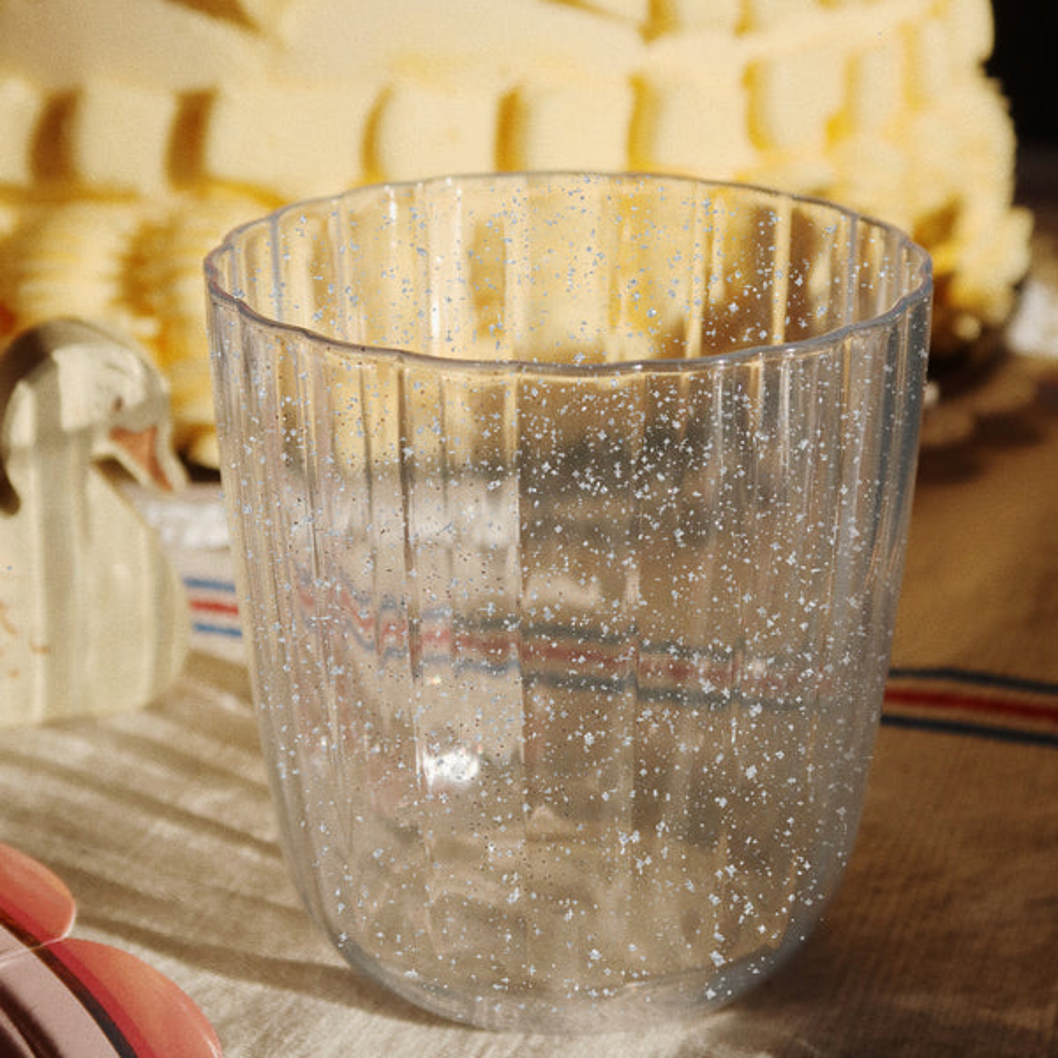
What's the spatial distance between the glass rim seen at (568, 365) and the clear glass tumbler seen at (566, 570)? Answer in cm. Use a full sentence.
The vector from the glass rim seen at (568, 365) to the clear glass tumbler seen at (566, 570) has a length of 2.8 centimeters.
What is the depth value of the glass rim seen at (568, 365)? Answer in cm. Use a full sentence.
The glass rim seen at (568, 365) is at a depth of 25.2 centimeters.
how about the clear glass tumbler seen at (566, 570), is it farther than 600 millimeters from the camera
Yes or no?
no
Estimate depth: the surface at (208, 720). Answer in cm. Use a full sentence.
From the viewpoint of this photo, the surface at (208, 720) is 36.4 centimeters away.
